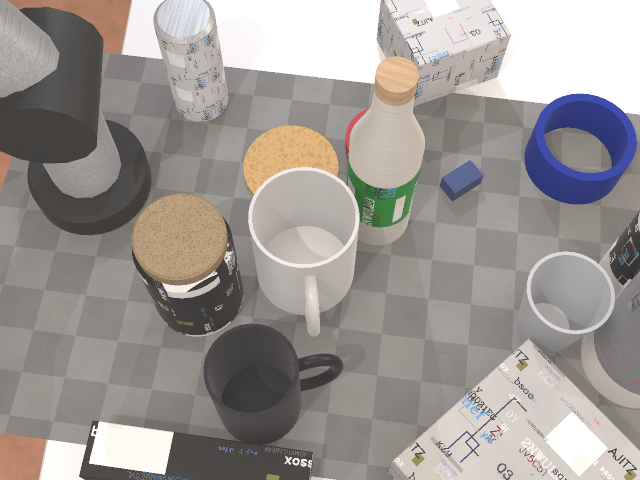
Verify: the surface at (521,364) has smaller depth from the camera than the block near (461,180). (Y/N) Y
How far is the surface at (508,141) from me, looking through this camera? Looks like 33.9 inches.
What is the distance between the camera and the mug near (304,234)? 32.1 inches from the camera.
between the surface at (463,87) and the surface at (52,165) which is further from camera I think the surface at (463,87).
